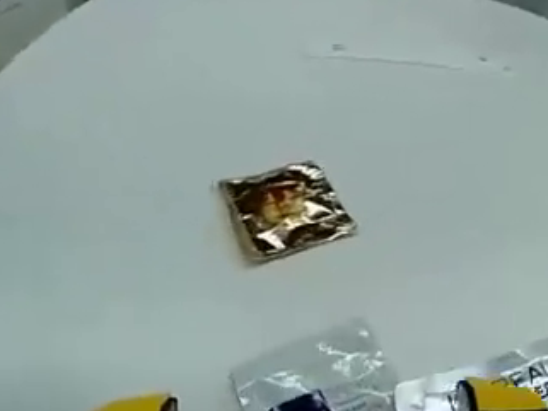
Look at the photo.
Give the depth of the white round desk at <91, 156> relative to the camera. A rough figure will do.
23 cm

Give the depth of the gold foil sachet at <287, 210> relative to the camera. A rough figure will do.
20 cm

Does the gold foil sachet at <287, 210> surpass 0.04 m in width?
yes

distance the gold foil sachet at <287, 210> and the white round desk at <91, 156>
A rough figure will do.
15 cm

